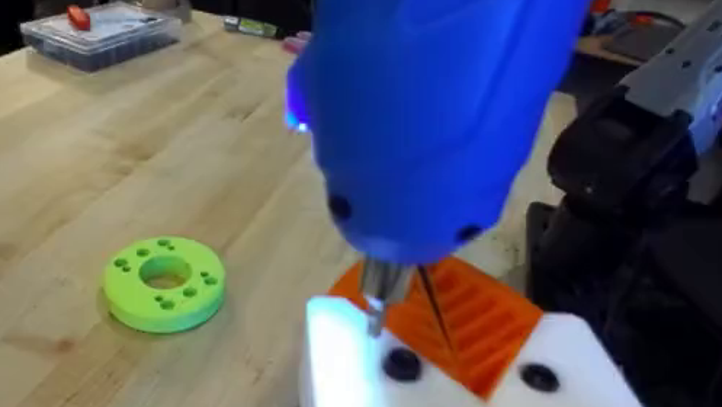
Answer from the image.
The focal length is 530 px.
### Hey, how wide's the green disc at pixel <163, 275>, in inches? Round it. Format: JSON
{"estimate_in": 3}

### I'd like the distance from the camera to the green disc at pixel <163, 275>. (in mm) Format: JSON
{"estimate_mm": 406}

